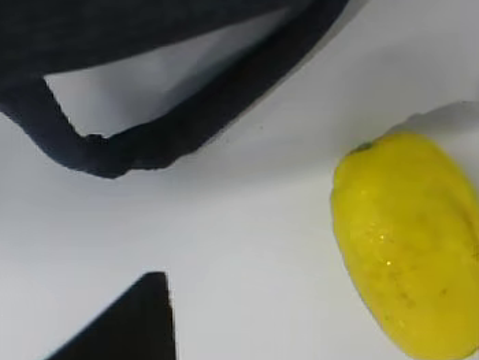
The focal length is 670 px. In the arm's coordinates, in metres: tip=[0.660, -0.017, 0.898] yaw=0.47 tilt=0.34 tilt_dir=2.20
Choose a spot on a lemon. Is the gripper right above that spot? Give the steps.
Lemon: at (413, 248)
Spot straight below the gripper: (334, 236)
Offset right in the picture ≈ 0.023 m
Offset up in the picture ≈ -0.001 m
Picture right, in the arm's axes = (cos(yaw), sin(yaw)) = (cos(0.47), sin(0.47)) = (0.892, 0.453)
Picture up, in the arm's axes = (-sin(yaw), cos(yaw)) = (-0.453, 0.892)
Move = offset right × picture right + offset up × picture up = 0.023 × (0.892, 0.453) + (-0.001) × (-0.453, 0.892) = (0.021, 0.010) m
Goal = tip + move = (0.660, -0.017) + (0.021, 0.010) = (0.681, -0.007) m
Distance to move = √(0.021² + 0.010²) = 0.023 m
Lined up (within 0.02 m)? 0.023 ≥ 0.02, so no
